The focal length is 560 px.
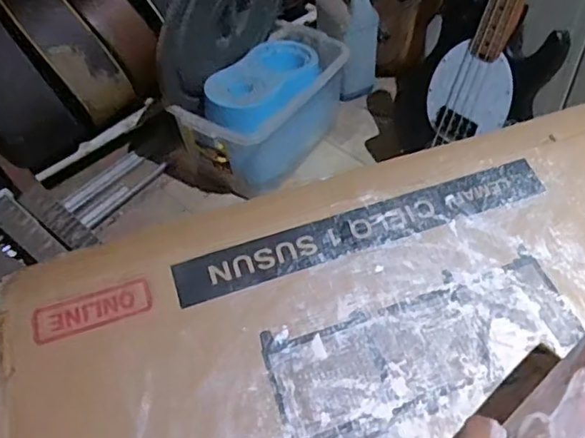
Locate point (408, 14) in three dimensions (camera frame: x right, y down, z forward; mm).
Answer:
(314, -555, 1489)

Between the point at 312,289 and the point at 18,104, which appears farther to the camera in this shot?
the point at 18,104

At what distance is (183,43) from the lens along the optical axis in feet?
3.728

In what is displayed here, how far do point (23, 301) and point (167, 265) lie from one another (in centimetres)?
16.9

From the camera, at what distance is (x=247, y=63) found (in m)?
1.300

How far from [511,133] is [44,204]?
3.129ft

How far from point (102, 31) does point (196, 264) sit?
0.768 meters

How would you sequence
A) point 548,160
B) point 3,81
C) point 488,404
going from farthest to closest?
point 3,81, point 548,160, point 488,404

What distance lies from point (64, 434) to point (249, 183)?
2.451ft

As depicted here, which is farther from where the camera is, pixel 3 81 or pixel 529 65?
pixel 3 81

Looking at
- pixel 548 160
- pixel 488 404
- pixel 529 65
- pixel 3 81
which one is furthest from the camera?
pixel 3 81

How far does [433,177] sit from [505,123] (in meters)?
0.369

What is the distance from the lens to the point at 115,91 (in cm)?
126.2

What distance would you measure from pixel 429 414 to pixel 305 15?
53.01 inches

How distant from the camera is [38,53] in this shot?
112.6cm

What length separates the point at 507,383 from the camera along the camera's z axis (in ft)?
1.995

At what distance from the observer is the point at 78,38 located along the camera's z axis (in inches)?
46.42

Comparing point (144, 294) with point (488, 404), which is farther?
point (144, 294)

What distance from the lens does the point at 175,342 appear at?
25.08 inches

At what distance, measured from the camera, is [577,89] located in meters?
1.165

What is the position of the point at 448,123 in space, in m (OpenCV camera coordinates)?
(0.322, -0.197, 1.132)

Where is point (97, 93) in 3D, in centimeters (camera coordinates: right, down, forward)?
(-42.0, -27.3, 123.2)

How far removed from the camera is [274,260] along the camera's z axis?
2.287 ft
